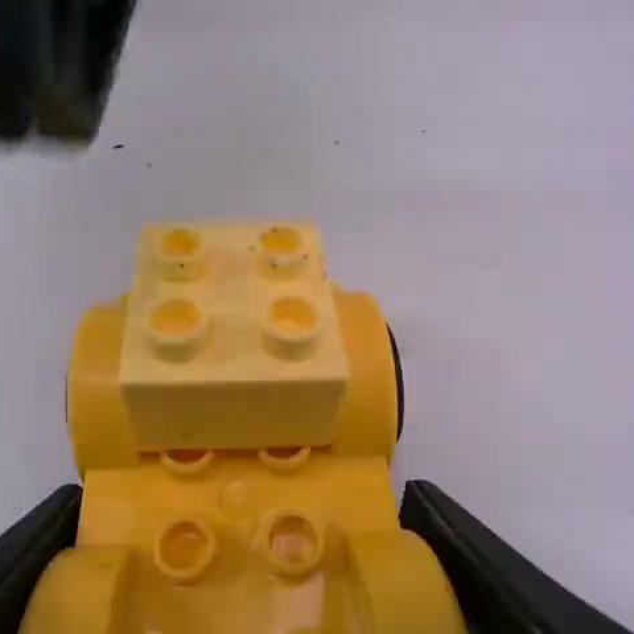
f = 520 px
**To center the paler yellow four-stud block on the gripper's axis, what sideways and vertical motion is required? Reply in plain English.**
Slide 0.3 centimeters left and 3.5 centimeters up.

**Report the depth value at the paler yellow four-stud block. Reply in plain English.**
Maybe 7.6 centimeters.

